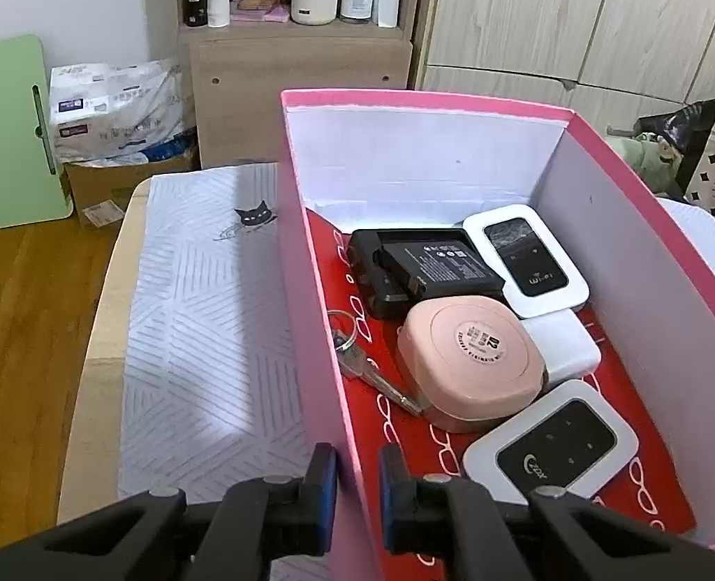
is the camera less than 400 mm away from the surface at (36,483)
No
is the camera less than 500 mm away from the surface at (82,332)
No
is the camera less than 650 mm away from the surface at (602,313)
Yes
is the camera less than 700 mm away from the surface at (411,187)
Yes
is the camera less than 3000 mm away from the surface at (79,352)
Yes
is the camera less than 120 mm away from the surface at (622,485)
No
